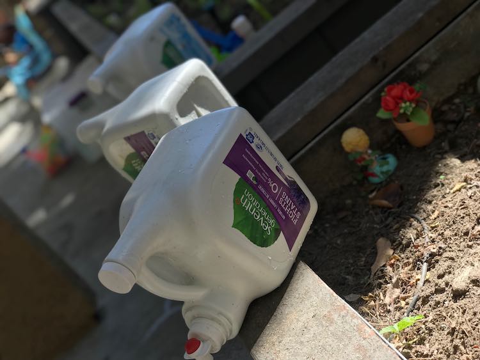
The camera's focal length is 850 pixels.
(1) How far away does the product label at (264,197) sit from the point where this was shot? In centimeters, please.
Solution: 99.9 centimeters
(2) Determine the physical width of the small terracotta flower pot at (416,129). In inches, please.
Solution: 2.4 inches
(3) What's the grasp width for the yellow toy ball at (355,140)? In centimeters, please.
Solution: 3.9 centimeters
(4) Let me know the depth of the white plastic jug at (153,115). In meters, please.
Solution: 1.109 meters
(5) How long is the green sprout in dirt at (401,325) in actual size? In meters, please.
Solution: 0.053 meters
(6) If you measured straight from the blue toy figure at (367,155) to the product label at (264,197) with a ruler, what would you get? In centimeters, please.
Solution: 22.8 centimeters
